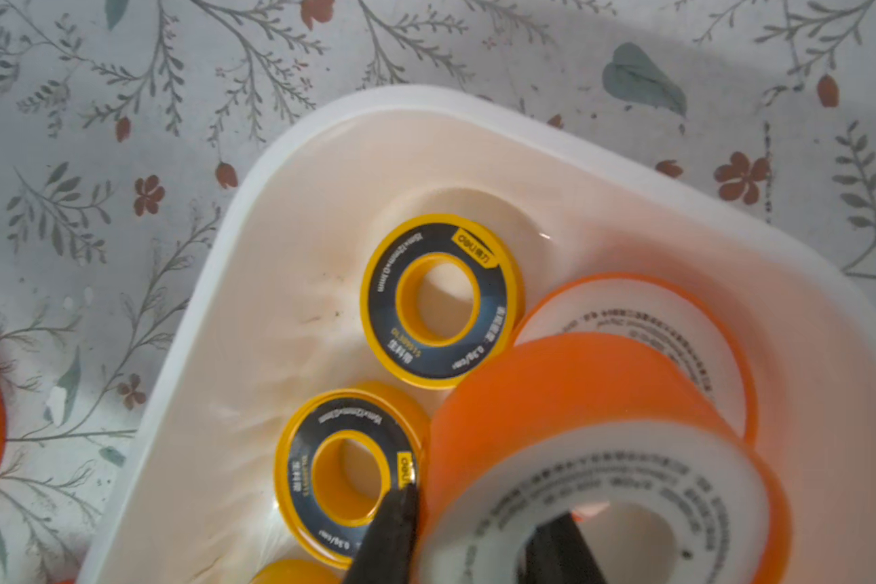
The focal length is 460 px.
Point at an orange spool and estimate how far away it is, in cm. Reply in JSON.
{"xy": [528, 453], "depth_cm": 7.1}
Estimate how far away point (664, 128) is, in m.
0.159
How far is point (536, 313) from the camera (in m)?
0.139
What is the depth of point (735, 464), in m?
0.075
